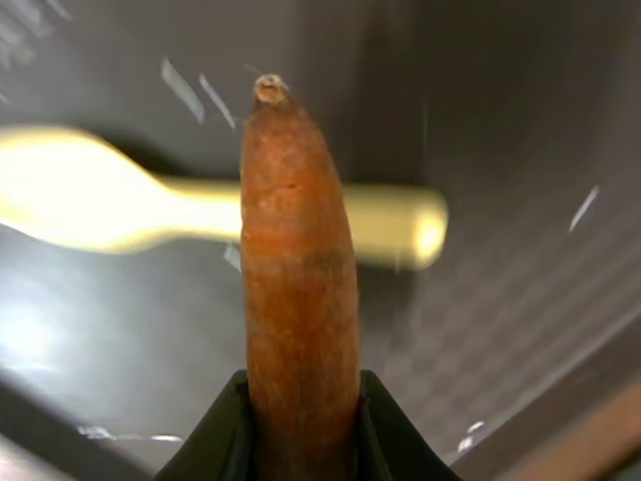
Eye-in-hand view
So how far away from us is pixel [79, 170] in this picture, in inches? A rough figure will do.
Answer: 5 inches
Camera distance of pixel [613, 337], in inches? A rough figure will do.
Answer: 9 inches
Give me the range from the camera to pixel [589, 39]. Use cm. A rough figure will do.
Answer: 17 centimetres
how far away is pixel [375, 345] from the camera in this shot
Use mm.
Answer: 191 millimetres
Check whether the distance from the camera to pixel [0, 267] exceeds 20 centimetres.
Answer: No
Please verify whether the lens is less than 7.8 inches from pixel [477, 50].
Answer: Yes
